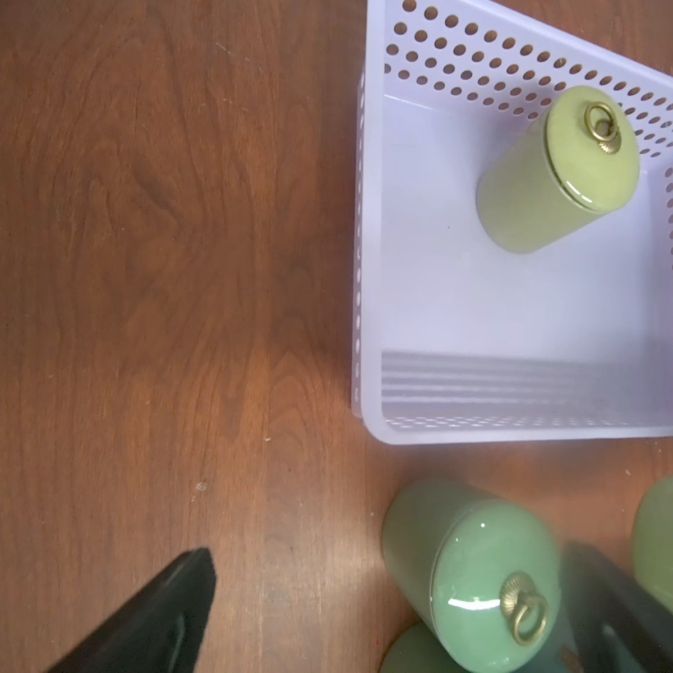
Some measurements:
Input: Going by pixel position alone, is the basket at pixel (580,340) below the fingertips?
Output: No.
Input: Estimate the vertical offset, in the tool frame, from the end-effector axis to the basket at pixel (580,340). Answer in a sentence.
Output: The gripper's vertical error to the basket at pixel (580,340), expressed in its own frame, is 2.4 inches down.
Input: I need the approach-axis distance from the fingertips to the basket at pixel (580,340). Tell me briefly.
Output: Around 9.4 inches forward.
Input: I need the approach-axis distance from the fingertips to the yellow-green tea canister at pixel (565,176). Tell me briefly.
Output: Around 7.8 inches forward.
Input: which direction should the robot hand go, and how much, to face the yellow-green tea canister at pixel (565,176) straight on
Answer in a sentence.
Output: Move the gripper 4.4 inches to the right and 2.7 inches up.
